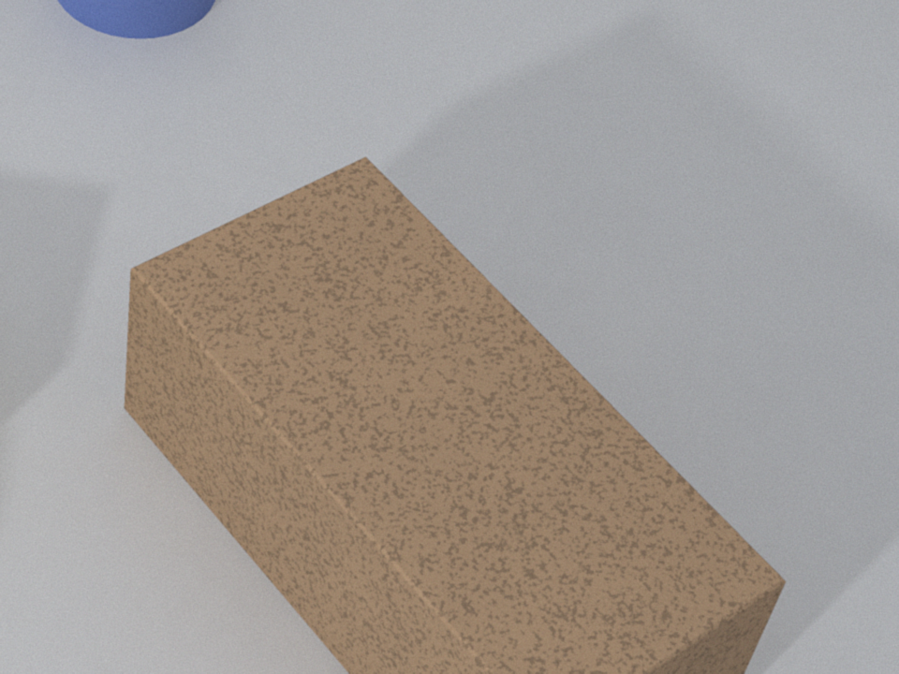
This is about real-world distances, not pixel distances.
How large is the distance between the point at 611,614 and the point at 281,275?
141mm

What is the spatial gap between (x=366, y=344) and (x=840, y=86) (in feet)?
0.91

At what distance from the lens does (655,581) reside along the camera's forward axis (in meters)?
0.60

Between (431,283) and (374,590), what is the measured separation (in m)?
0.10

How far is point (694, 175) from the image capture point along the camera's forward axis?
794 millimetres

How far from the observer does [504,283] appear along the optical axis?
74.9 centimetres

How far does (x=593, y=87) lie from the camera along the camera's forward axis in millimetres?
816

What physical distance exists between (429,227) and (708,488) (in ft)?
0.41

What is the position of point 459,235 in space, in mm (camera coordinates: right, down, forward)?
(3, -34, 760)

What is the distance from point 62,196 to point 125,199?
21 mm

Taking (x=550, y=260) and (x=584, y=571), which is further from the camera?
(x=550, y=260)

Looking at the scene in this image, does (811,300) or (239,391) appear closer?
(239,391)

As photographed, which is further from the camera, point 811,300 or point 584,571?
point 811,300

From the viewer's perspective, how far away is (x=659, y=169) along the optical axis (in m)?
0.79

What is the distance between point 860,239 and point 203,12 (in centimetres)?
24.7

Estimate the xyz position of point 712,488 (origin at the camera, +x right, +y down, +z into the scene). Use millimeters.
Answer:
(82, 47, 706)

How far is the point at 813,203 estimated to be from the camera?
793 millimetres

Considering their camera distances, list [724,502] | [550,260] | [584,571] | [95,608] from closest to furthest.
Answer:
[584,571] < [95,608] < [724,502] < [550,260]

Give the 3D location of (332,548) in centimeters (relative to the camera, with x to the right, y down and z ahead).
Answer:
(-3.2, 5.8, 61.5)

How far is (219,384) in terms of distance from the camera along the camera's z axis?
629 millimetres

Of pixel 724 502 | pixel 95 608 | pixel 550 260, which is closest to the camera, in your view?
pixel 95 608

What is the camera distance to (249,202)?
756mm

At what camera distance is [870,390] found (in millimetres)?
741
